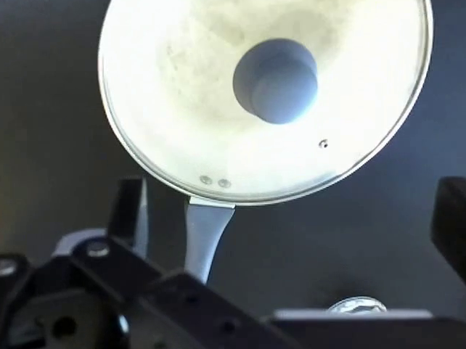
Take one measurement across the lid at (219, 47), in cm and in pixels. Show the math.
Real size ≈ 27.0 cm
Endpoints: (99, 47), (430, 47)
Size in the image = 430 - 99 = 331 px
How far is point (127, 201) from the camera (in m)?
0.142
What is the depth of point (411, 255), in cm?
66.2
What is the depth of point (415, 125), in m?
0.567
